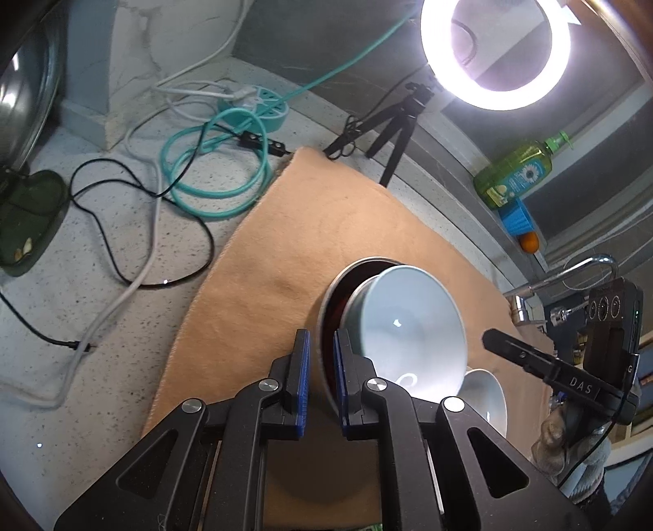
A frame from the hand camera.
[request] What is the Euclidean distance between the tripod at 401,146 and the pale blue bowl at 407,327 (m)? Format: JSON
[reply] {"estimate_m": 0.267}
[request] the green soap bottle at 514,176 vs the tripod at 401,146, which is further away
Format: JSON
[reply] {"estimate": "green soap bottle"}
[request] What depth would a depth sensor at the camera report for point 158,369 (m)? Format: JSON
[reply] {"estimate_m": 0.171}
